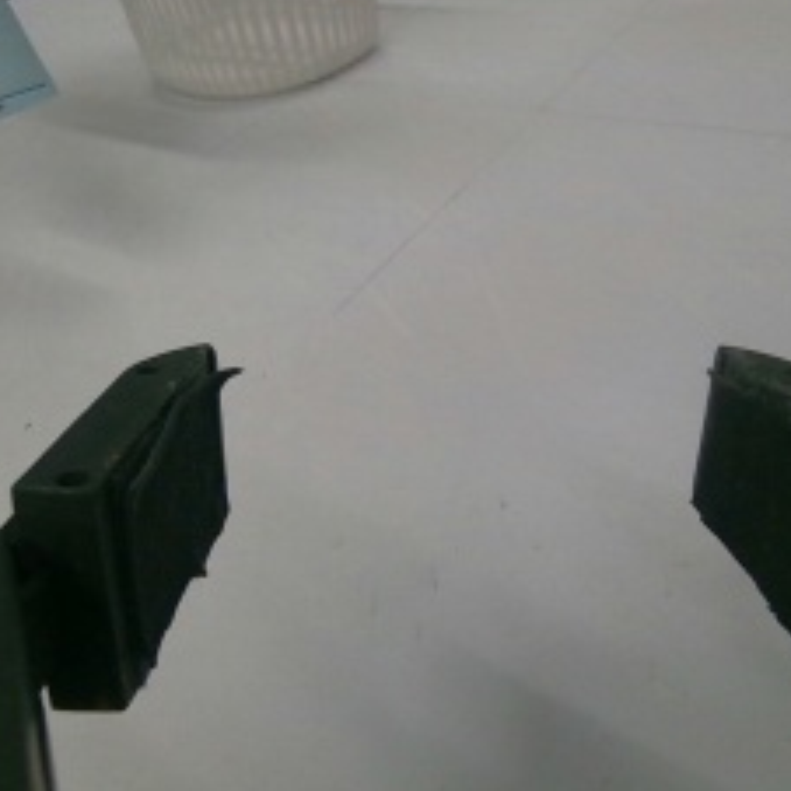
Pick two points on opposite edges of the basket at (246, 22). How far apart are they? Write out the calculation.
True size ≈ 11.2 cm
Opposite edges: (134, 28), (376, 28)
Size in pixels = 376 - 134 = 242 px
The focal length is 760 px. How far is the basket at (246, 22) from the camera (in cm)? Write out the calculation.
Distance = focal length · true size / size in pixels = 760 · 11.2 / 242 = 35.2 cm
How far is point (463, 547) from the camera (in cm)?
15.6
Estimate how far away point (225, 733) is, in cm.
13.5
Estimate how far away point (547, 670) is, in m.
0.134
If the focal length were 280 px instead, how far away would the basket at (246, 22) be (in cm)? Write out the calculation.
Distance = focal length · true size / size in pixels = 280 · 11.2 / 242 = 13.0 cm
